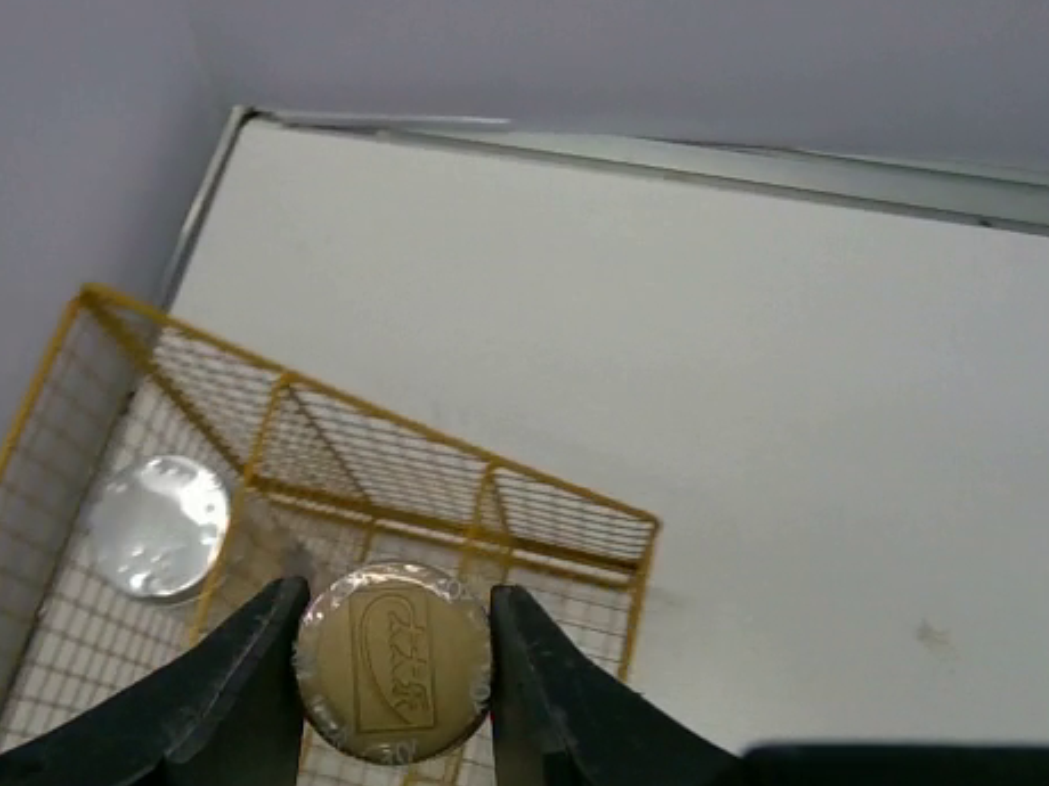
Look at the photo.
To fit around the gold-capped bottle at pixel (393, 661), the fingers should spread 0.026 meters.
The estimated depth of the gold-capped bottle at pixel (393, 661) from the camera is 0.115 meters.
